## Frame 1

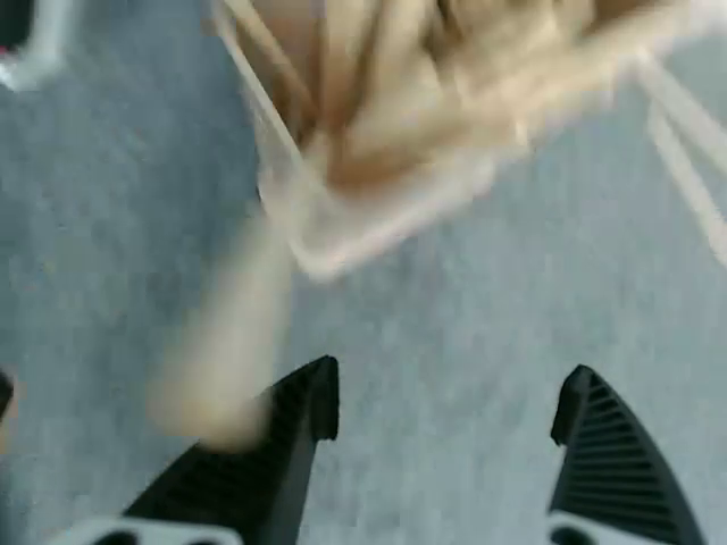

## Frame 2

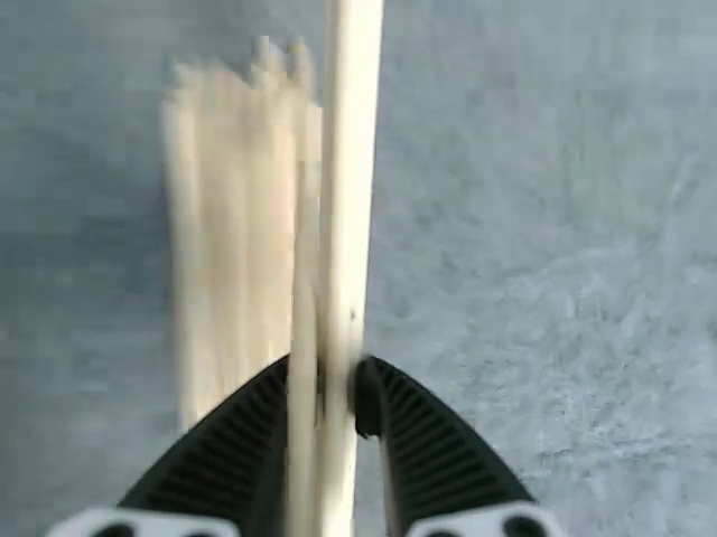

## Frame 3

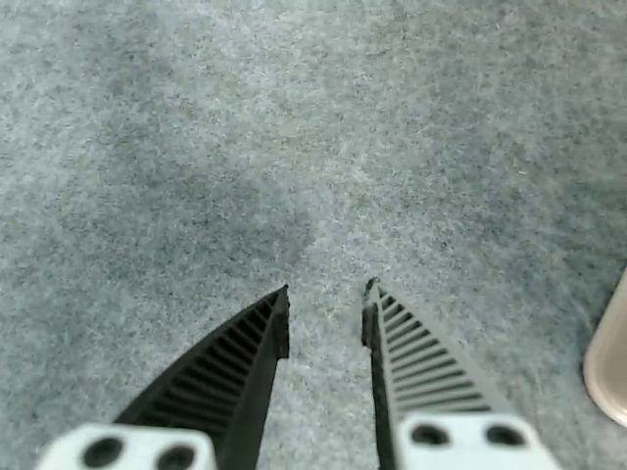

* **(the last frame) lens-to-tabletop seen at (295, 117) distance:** 190mm
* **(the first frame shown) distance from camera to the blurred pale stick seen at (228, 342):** 283mm
